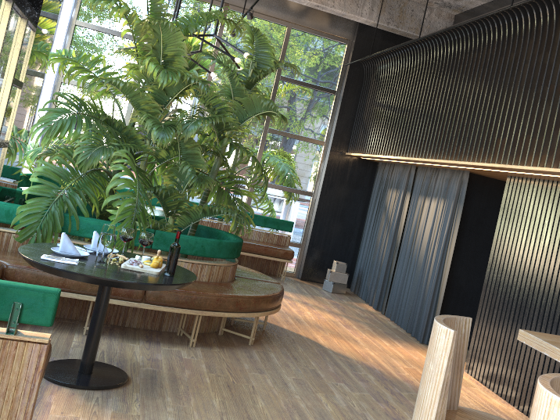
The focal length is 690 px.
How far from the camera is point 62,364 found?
16.0 feet

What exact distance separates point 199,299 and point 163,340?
0.48 meters

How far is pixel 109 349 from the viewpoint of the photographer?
5480mm

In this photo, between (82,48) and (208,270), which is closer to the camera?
(208,270)

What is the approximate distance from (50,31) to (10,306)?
13.4 ft

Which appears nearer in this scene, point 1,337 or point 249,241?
point 1,337

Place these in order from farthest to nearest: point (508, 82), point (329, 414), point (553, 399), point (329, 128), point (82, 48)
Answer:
point (329, 128) → point (82, 48) → point (508, 82) → point (329, 414) → point (553, 399)

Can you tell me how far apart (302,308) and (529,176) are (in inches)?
136

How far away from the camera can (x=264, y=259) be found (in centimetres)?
1065

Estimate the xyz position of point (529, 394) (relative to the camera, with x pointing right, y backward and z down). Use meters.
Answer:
(2.11, -5.75, 1.58)

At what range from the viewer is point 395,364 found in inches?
263

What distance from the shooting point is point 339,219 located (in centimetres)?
1076

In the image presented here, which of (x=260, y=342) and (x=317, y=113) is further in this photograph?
(x=317, y=113)

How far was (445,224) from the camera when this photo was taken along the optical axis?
7.86 meters

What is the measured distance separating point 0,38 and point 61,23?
406cm

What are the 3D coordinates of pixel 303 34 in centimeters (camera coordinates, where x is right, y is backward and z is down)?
(34, -1059, -270)

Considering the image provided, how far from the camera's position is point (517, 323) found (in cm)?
614

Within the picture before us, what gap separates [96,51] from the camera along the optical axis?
10.1m

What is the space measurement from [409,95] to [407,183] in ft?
4.29

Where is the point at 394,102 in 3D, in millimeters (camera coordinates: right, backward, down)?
(1506, -9046, -1429)

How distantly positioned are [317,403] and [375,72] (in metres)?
6.16

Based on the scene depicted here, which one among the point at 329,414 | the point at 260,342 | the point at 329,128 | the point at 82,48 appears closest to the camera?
the point at 329,414

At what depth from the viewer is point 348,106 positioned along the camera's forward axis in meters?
10.6
